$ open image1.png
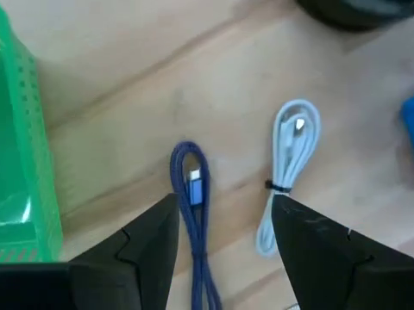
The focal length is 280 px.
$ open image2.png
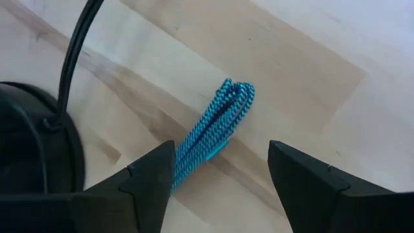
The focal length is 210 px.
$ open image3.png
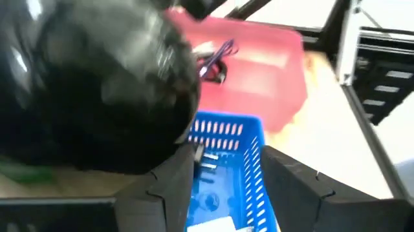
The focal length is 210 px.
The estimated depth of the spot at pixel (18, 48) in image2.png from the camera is 0.169 m.
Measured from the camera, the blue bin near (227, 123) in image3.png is 0.231 m away.
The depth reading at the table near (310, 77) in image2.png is 0.122 m.
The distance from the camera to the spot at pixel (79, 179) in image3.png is 0.217 m.
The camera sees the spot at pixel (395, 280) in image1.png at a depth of 0.049 m.
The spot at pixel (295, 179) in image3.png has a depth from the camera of 0.071 m.
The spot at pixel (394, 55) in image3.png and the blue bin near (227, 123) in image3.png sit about 0.422 m from each other.
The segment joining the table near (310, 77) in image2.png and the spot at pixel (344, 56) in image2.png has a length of 0.021 m.
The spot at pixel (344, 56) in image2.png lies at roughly 0.118 m from the camera.
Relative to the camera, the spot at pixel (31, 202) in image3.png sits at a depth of 0.034 m.
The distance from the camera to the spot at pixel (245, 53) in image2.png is 0.130 m.
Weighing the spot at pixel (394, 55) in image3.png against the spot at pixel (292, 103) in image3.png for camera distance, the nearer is the spot at pixel (292, 103) in image3.png.
